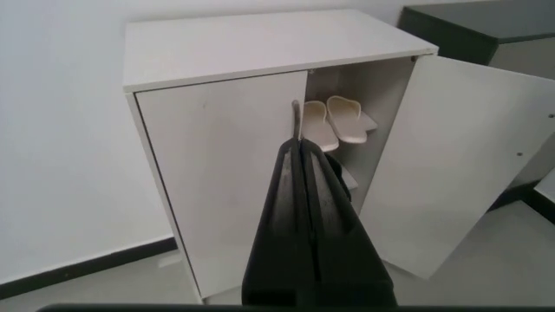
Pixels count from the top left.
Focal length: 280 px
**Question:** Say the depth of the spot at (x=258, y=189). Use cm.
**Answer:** 63.3

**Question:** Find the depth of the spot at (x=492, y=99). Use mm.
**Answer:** 548

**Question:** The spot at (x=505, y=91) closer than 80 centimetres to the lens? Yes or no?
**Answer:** yes

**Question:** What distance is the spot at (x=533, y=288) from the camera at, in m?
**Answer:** 1.116

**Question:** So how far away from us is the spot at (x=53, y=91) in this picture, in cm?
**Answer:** 65.7

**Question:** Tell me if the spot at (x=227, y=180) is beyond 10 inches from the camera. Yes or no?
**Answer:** yes

